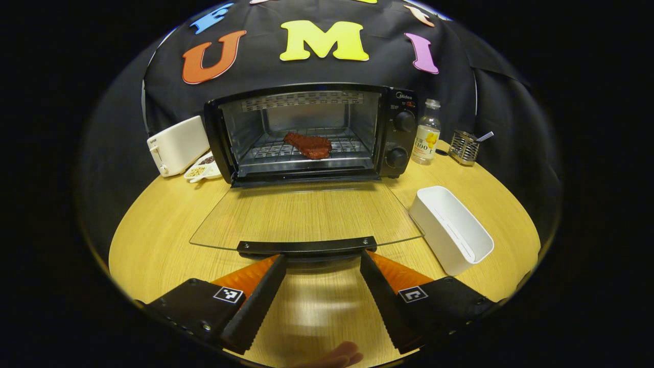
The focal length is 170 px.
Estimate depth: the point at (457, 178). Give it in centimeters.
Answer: around 30.5 cm
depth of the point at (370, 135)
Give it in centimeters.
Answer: around 25.6 cm
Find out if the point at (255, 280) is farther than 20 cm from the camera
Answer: no
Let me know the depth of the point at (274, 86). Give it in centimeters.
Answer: around 17.1 cm
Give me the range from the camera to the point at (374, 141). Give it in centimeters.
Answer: around 24.2 cm
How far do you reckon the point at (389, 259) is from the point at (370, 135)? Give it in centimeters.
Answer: around 22.0 cm
